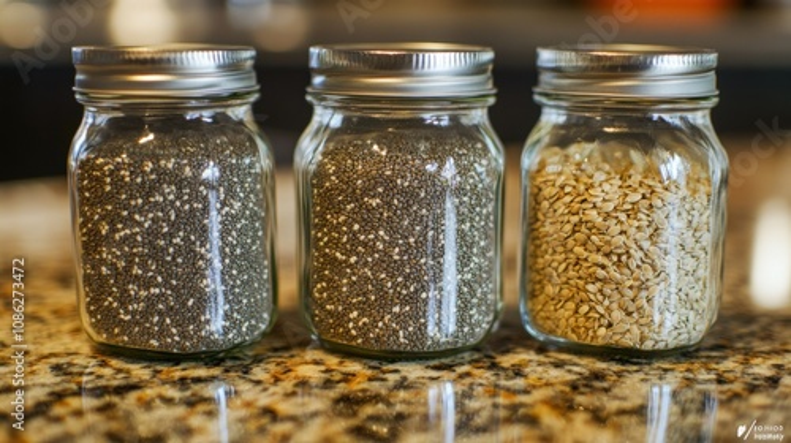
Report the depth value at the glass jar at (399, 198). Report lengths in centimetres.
about 52.8 cm

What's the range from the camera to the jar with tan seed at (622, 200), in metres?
about 0.532 m

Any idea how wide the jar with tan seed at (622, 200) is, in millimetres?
about 79 mm

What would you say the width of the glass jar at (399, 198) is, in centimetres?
about 7.9 cm

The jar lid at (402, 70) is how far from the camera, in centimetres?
about 52.7 cm

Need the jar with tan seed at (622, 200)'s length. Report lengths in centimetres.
about 12.2 cm

